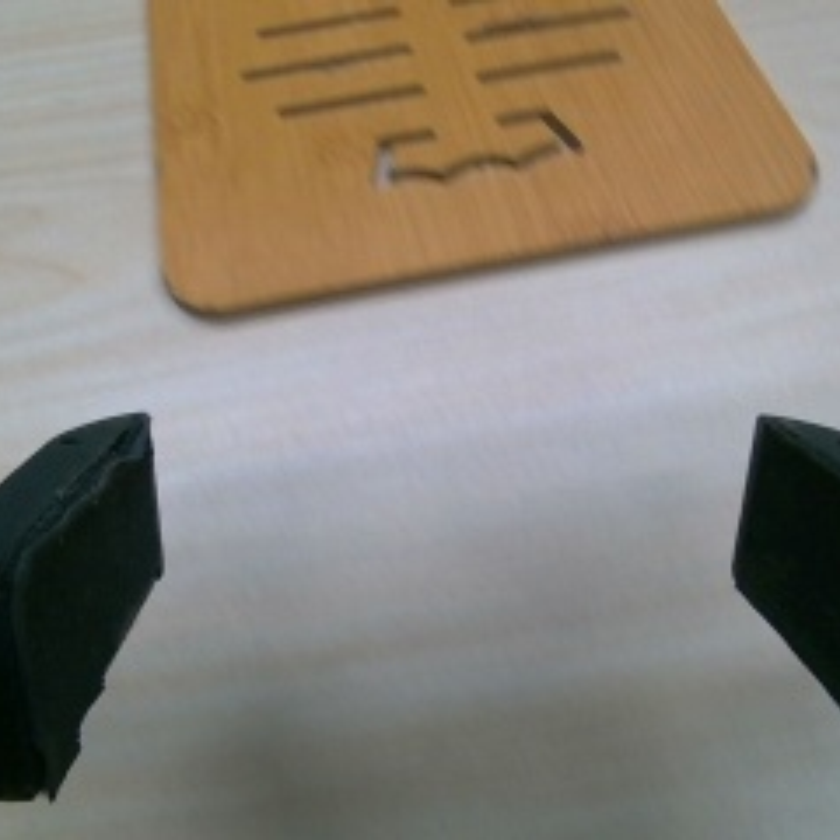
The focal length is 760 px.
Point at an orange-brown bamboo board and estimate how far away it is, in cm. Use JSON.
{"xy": [404, 138], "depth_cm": 17.6}
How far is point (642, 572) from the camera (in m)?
0.131
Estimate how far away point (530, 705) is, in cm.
12.2
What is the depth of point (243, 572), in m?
0.134
